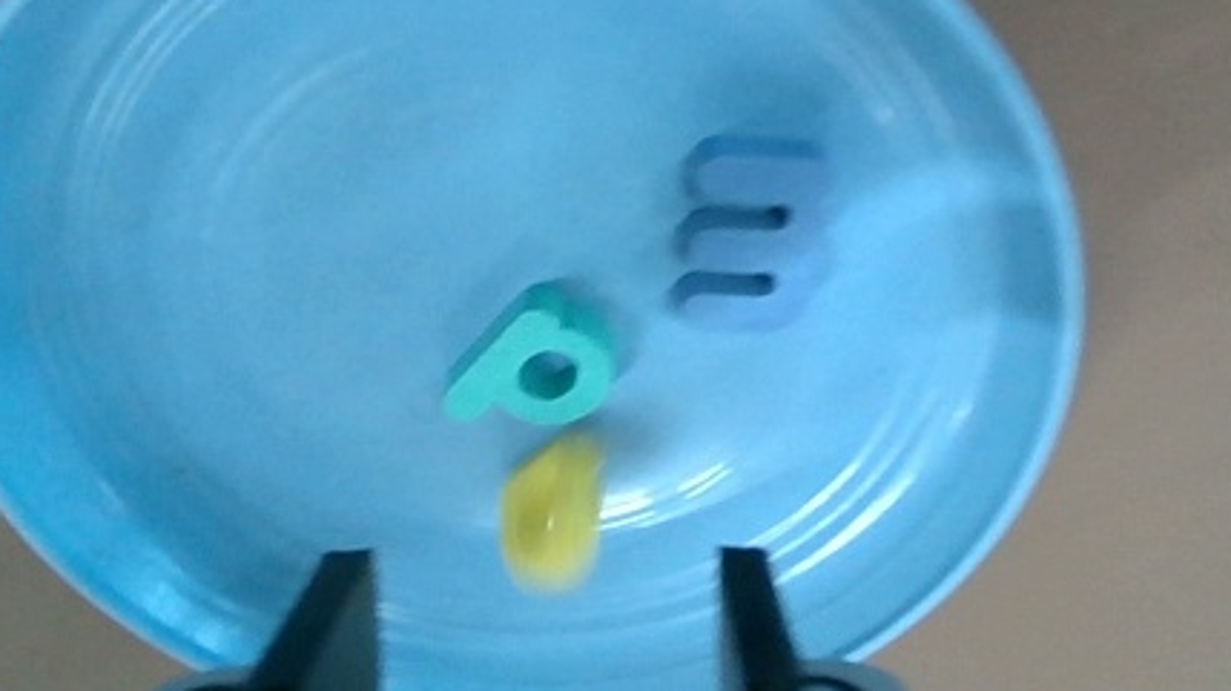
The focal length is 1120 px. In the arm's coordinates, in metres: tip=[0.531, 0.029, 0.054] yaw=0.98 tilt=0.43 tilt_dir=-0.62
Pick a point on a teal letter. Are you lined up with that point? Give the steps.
Teal letter: at (535, 359)
Where the gripper would land: (564, 384)
Offset right in the picture ≈ -0.005 m
Offset up in the picture ≈ 0.002 m
Picture right, in the arm's axes = (cos(yaw), sin(yaw)) = (cos(0.98), sin(0.98)) = (0.557, 0.830)
Picture up, in the arm's axes = (-sin(yaw), cos(yaw)) = (-0.830, 0.557)
Move = offset right × picture right + offset up × picture up = -0.005 × (0.557, 0.830) + 0.002 × (-0.830, 0.557) = (-0.004, -0.003) m
Target = tip + move = (0.531, 0.029) + (-0.004, -0.003) = (0.527, 0.026) m
Distance to move = √((-0.004)² + (-0.003)²) = 0.005 m
Lined up (within 0.02 m)? 0.005 < 0.02, so yes
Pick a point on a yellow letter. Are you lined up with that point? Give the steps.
Yellow letter: at (552, 511)
Where the gripper would land: (564, 384)
Offset right in the picture ≈ -0.004 m
Offset up in the picture ≈ -0.029 m
Picture right, in the arm's axes = (cos(yaw), sin(yaw)) = (cos(0.98), sin(0.98)) = (0.557, 0.830)
Picture up, in the arm's axes = (-sin(yaw), cos(yaw)) = (-0.830, 0.557)
Move = offset right × picture right + offset up × picture up = -0.004 × (0.557, 0.830) + (-0.029) × (-0.830, 0.557) = (0.022, -0.019) m
Target = tip + move = (0.531, 0.029) + (0.022, -0.019) = (0.553, 0.010) m
Distance to move = √(0.022² + (-0.019)²) = 0.029 m
Lined up (within 0.02 m)? 0.029 ≥ 0.02, so no
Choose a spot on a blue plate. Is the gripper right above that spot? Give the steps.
Blue plate: at (208, 113)
Where the gripper would land: (564, 384)
Offset right in the picture ≈ -0.058 m
Offset up in the picture ≈ 0.055 m
Picture right, in the arm's axes = (cos(yaw), sin(yaw)) = (cos(0.98), sin(0.98)) = (0.557, 0.830)
Picture up, in the arm's axes = (-sin(yaw), cos(yaw)) = (-0.830, 0.557)
Move = offset right × picture right + offset up × picture up = -0.058 × (0.557, 0.830) + 0.055 × (-0.830, 0.557) = (-0.078, -0.018) m
Target = tip + move = (0.531, 0.029) + (-0.078, -0.018) = (0.453, 0.011) m
Distance to move = √((-0.078)² + (-0.018)²) = 0.080 m
Lined up (within 0.02 m)? 0.080 ≥ 0.02, so no
